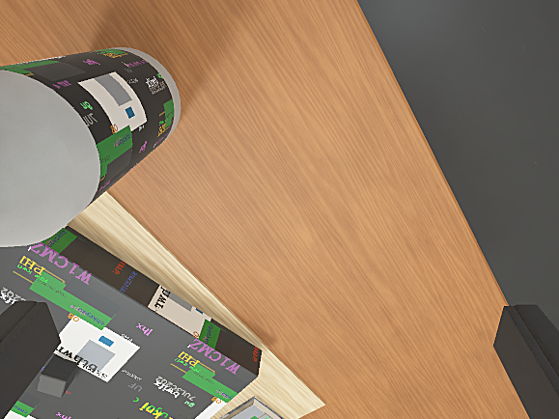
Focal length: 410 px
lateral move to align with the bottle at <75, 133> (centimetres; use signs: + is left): +8
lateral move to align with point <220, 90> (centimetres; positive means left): +6
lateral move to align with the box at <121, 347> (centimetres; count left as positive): +15
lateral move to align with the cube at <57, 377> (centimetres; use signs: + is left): +19
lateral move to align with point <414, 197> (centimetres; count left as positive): -8
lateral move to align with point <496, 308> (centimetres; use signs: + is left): -17
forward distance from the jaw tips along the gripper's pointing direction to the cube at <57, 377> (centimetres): 15
